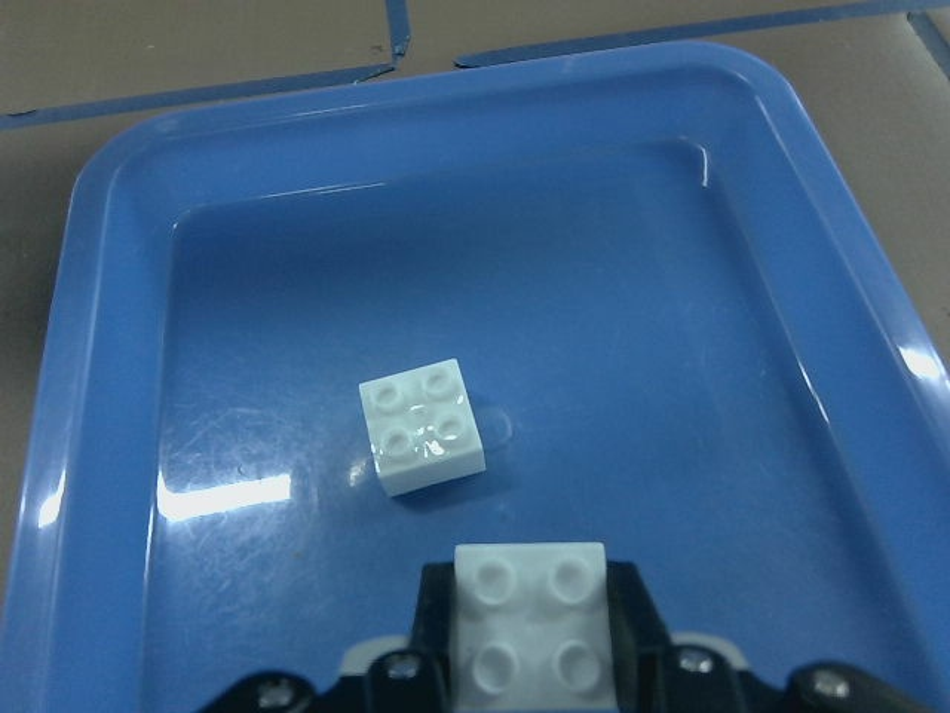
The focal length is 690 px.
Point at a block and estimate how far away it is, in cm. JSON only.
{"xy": [417, 409], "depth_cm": 20.9}
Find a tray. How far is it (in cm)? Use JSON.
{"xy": [625, 230], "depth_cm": 26.4}
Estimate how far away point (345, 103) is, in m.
0.261
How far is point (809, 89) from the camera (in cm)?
29.9
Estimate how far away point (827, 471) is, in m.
0.214
